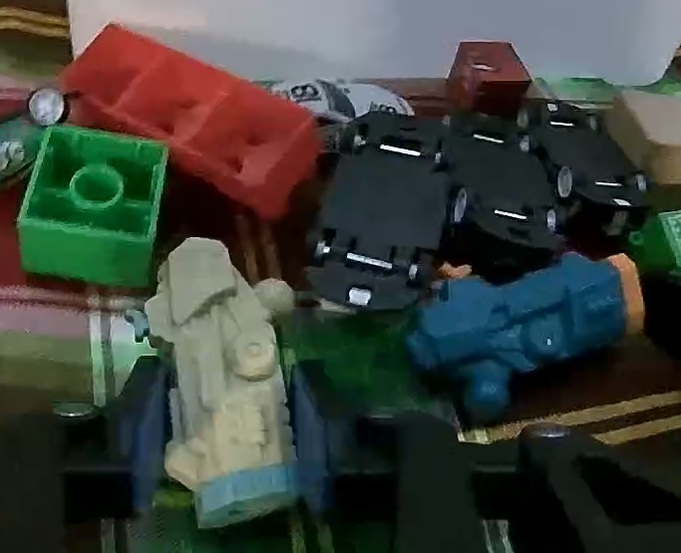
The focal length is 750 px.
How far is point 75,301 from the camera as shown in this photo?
16.7cm

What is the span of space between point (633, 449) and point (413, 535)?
120mm

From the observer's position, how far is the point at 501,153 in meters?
0.207

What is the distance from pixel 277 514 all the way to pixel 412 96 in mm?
150

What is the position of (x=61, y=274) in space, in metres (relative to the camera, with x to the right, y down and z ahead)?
(-0.065, 0.000, 0.165)

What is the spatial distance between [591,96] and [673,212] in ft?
0.292

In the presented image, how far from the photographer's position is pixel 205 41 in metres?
0.222

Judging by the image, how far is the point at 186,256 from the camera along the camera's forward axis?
16.4cm

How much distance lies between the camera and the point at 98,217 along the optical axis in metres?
0.160

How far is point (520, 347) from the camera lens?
170mm

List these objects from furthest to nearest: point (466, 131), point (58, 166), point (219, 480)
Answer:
point (466, 131)
point (58, 166)
point (219, 480)

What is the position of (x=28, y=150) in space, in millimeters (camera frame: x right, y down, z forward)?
(-76, -30, 169)

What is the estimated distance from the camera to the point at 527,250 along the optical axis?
182 millimetres

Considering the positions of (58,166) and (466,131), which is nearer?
(58,166)

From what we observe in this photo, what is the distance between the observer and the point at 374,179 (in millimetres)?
186

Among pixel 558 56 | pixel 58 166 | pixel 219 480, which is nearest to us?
pixel 219 480

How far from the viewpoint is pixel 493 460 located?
9.6 centimetres

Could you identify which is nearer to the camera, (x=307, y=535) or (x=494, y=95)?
(x=307, y=535)

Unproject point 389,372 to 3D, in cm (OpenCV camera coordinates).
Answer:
(1.2, 2.2, 17.3)

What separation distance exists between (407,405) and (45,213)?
0.094 meters

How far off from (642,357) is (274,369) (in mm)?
107

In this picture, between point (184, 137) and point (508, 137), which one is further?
point (508, 137)

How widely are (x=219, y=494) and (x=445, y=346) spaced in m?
0.062
